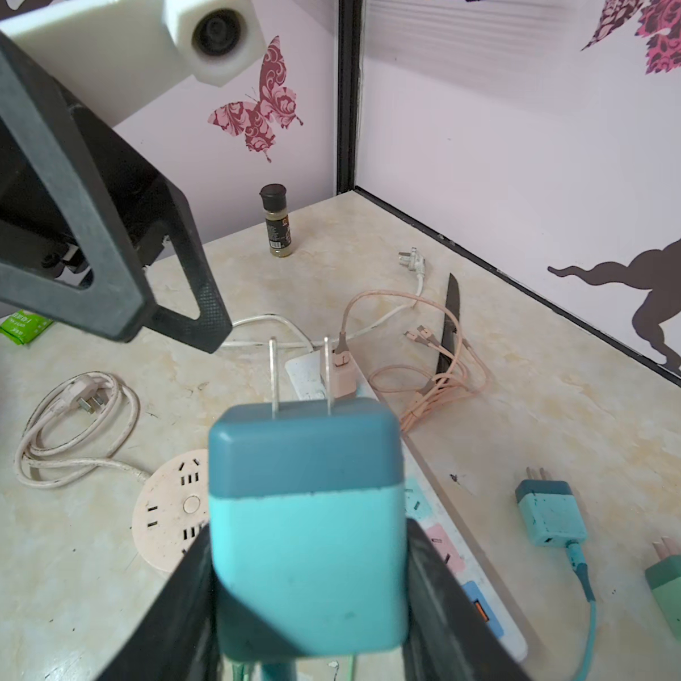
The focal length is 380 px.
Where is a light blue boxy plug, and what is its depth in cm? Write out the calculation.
Pixel: (305, 471)
Edge pixels: (210, 535), (405, 525)
Size in the image = sqrt((405 - 210)^2 + (535 - 525)^2) = 195 px
Physical size ≈ 4.0 cm
Distance = focal length * physical size / size in the image = 380 * 4.0 / 195 = 7.8 cm
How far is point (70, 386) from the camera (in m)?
0.430
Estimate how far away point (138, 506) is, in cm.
33.8
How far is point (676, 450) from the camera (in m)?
0.385
